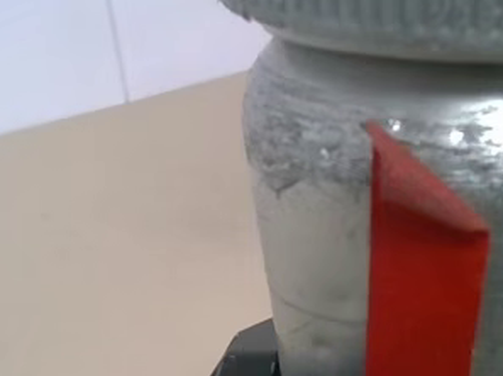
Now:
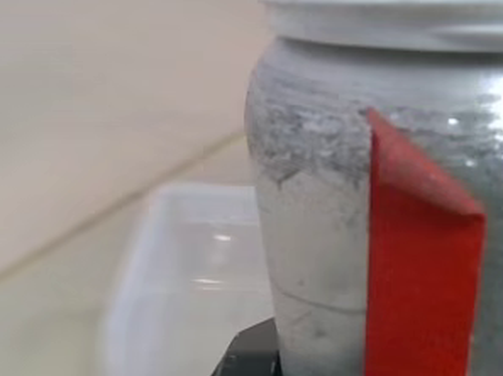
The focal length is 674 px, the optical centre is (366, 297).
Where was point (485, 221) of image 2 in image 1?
moved
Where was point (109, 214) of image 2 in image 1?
hidden
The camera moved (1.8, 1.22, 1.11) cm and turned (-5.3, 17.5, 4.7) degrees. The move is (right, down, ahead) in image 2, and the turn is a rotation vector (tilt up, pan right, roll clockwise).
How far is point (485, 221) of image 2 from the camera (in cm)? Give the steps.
Match in image 1: it moved, so can't triangulate
Depth ~ 5.6 cm
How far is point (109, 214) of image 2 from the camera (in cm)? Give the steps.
Match in image 1: hidden, so can't triangulate
Depth ~ 34.6 cm
